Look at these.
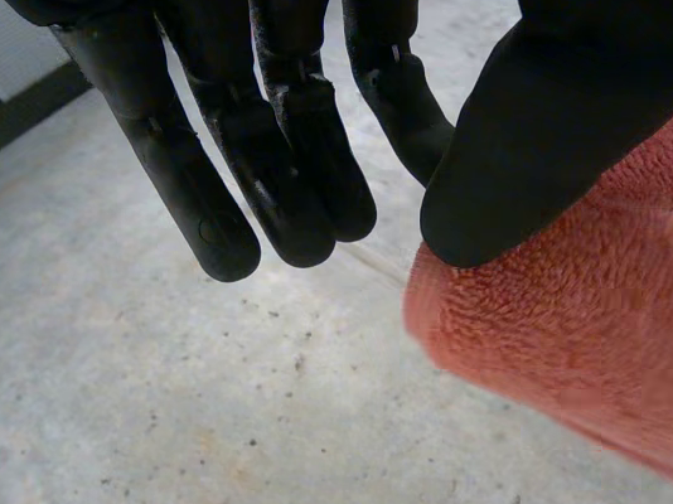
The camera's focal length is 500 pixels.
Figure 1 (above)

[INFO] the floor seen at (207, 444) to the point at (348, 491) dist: 0.18 m
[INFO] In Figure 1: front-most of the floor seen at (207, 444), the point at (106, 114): the floor seen at (207, 444)
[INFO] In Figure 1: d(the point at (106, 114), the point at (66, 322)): 0.58 m
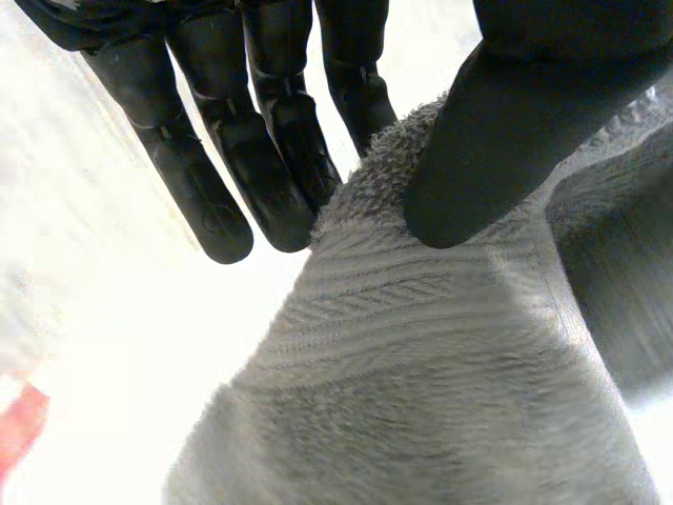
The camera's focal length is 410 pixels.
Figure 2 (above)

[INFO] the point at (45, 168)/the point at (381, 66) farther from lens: the point at (381, 66)
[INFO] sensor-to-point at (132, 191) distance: 0.56 m
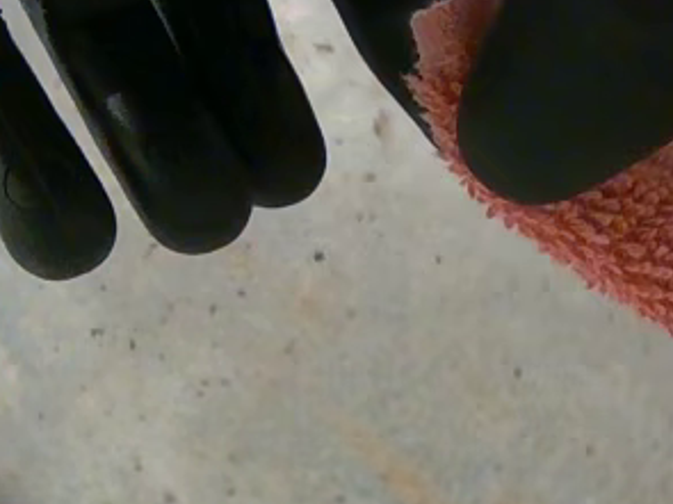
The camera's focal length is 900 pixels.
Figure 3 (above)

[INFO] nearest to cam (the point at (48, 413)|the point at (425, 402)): the point at (425, 402)
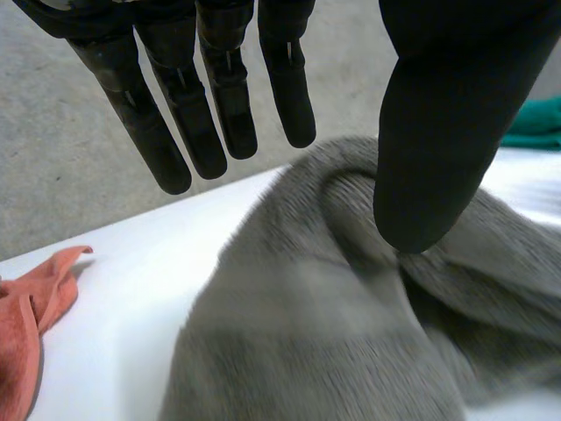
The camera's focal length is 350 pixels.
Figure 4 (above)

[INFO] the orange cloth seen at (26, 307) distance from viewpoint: 0.31 m
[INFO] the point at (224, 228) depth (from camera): 0.48 m
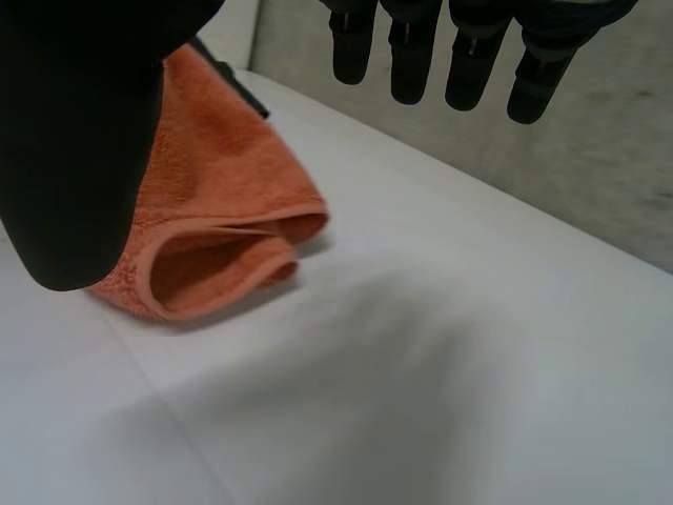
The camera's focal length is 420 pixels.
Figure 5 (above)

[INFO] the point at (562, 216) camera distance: 0.54 m
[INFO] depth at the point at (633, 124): 0.48 m
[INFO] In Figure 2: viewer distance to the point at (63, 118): 0.51 m
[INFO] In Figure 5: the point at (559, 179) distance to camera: 0.54 m
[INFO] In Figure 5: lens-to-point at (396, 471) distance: 0.15 m
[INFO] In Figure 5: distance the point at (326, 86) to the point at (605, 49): 0.45 m
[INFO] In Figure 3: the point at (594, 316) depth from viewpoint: 0.55 m
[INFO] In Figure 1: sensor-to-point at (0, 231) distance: 0.98 m
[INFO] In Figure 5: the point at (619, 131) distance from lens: 0.49 m
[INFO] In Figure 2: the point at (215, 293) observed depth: 0.46 m
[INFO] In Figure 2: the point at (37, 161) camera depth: 0.50 m
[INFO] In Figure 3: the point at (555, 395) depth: 0.54 m
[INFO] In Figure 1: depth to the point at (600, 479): 0.44 m
